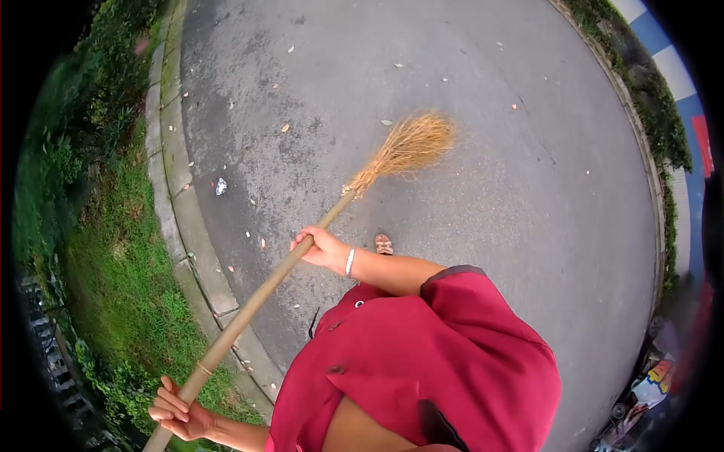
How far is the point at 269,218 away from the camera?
1.327 m

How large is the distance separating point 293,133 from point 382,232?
2.694 feet

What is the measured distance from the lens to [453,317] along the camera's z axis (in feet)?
0.786

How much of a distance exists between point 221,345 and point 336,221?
1.079m

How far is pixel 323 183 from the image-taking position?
4.308 feet

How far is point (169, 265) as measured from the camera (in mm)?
1179

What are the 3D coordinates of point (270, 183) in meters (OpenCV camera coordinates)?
(-0.602, -0.280, 1.315)

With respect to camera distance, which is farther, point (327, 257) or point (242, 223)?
point (242, 223)

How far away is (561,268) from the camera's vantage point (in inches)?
49.93

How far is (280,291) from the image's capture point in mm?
1336

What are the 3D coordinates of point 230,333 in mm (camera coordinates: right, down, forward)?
(-206, 155, 276)

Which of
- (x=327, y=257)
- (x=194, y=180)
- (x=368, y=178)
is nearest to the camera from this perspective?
(x=327, y=257)

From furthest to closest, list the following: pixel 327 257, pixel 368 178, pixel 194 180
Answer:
pixel 194 180, pixel 368 178, pixel 327 257

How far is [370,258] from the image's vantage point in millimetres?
417

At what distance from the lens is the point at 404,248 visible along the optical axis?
4.351ft

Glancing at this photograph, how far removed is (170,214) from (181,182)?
9.63 inches

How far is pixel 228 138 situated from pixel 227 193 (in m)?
0.373

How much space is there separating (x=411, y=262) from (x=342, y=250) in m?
0.140

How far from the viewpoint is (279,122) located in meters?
1.293

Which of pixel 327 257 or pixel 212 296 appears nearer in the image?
pixel 327 257

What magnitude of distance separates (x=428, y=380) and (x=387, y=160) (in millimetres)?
866

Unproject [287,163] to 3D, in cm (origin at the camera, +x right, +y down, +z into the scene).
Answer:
(-48.7, -39.7, 130.4)

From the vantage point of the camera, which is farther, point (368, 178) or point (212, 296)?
point (212, 296)
